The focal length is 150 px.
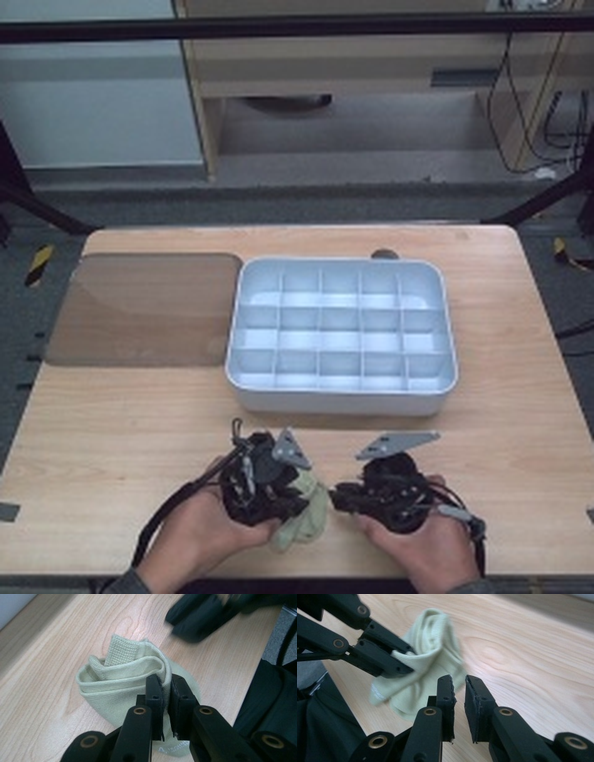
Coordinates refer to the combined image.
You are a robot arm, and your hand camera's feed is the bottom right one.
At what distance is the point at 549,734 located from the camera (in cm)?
9.9

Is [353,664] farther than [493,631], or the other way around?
[493,631]

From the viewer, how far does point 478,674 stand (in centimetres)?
12.9

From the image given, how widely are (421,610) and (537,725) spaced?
16.4cm

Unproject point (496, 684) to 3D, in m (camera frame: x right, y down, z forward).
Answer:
(0.041, 0.005, 0.121)

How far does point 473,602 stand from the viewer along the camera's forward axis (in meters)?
0.16

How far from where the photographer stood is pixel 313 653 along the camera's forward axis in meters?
0.08

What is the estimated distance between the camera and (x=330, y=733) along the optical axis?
0.24m

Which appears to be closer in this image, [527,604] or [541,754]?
[541,754]

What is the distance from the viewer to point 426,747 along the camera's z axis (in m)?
0.04

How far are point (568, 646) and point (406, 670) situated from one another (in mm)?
124

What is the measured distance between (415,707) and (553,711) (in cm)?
10.3

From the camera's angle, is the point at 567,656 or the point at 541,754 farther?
the point at 567,656

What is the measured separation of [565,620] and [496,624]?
0.175 ft

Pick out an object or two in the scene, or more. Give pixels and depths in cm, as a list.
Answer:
- sock (434, 646): 11.9 cm

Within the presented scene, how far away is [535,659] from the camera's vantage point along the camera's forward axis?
4.69 inches

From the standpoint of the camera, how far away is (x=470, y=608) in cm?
15.9

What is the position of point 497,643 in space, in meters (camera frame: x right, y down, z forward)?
(0.046, -0.031, 0.134)
